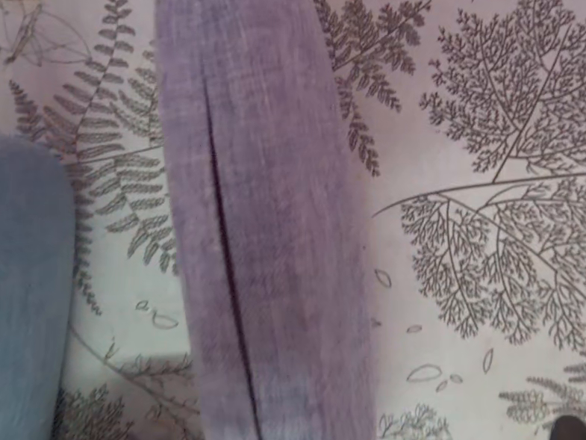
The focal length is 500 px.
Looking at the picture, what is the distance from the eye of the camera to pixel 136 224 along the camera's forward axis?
175 millimetres

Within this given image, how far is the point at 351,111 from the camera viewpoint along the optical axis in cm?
16.6

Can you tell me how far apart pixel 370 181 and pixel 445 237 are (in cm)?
3.1

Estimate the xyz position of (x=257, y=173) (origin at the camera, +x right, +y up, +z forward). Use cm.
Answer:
(-0.6, 0.9, 9.8)

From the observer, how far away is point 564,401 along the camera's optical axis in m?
0.164

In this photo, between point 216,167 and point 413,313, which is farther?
point 413,313

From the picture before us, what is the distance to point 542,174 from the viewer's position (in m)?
0.157

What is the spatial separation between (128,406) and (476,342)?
11.9 cm

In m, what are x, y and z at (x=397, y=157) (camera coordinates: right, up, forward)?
(0.036, 0.020, 0.166)

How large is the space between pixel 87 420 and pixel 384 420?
0.099 metres

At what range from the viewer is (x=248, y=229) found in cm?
9.9

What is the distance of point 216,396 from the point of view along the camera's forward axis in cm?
10.3

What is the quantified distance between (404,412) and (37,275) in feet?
0.393

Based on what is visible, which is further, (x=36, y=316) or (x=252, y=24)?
(x=36, y=316)

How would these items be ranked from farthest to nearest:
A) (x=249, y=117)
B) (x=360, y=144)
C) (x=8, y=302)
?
(x=360, y=144)
(x=8, y=302)
(x=249, y=117)

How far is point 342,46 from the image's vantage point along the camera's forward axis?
0.536 ft

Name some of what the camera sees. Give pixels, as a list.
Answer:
- lavender fabric glasses case (263,270)

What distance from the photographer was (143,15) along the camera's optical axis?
0.165 metres
